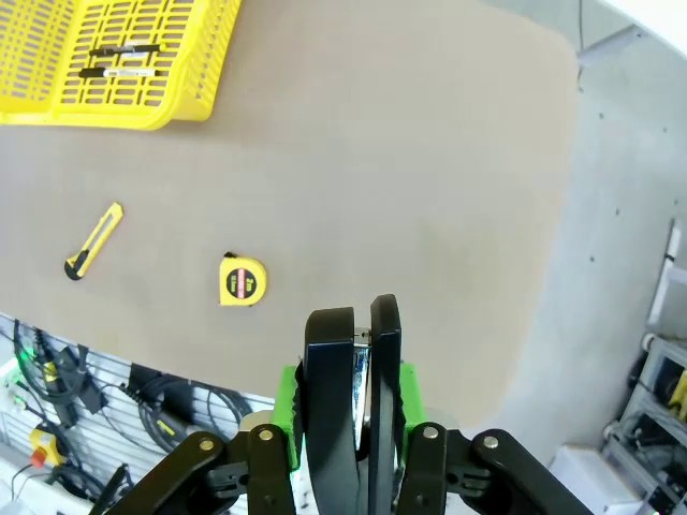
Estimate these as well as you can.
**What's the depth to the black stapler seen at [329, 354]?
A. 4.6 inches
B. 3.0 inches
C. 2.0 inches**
A

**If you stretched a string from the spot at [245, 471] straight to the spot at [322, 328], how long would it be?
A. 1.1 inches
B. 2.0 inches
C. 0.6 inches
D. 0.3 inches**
B

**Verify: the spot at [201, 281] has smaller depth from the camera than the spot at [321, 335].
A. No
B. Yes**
A

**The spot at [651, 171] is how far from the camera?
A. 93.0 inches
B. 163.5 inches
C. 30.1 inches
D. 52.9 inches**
D

